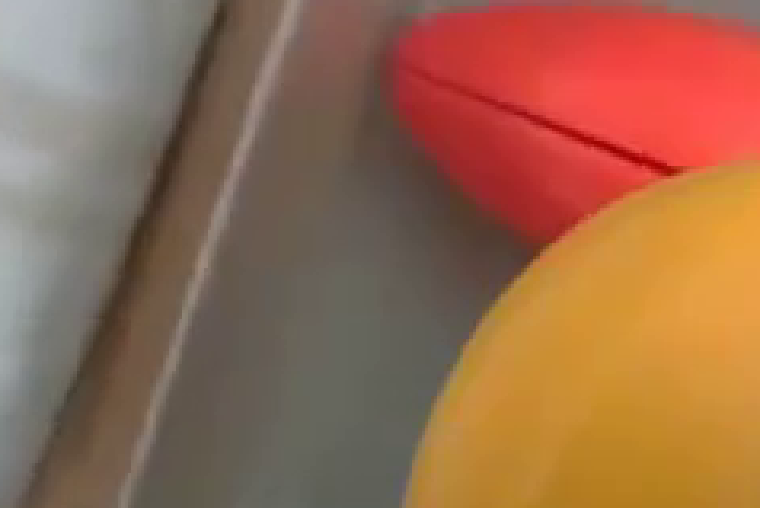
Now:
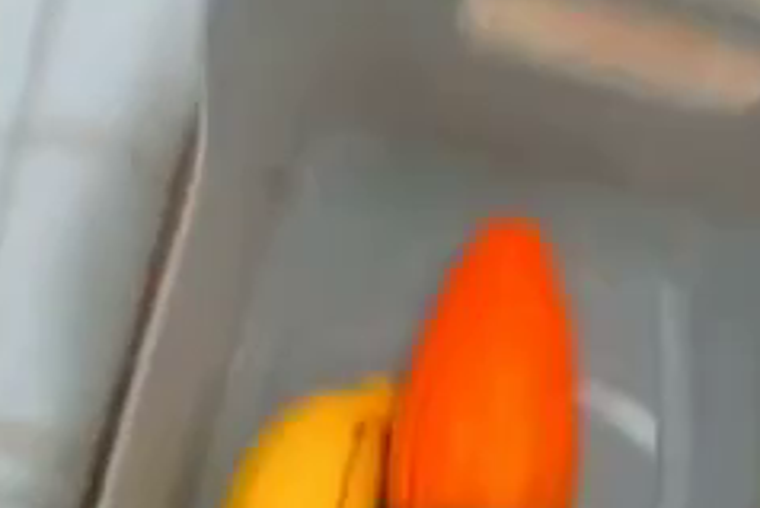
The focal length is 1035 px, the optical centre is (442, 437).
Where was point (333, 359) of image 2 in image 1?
hidden
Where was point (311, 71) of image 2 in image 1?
out of view
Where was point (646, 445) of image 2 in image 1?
out of view
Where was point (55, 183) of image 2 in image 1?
out of view
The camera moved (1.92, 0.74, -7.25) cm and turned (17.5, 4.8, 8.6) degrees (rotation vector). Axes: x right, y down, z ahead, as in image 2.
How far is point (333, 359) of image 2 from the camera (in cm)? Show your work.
Same point in image 1: hidden, so can't triangulate
Depth by eye ≈ 23.0 cm
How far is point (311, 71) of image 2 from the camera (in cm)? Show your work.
Same point in image 1: out of view, so can't triangulate
Depth by eye ≈ 20.2 cm
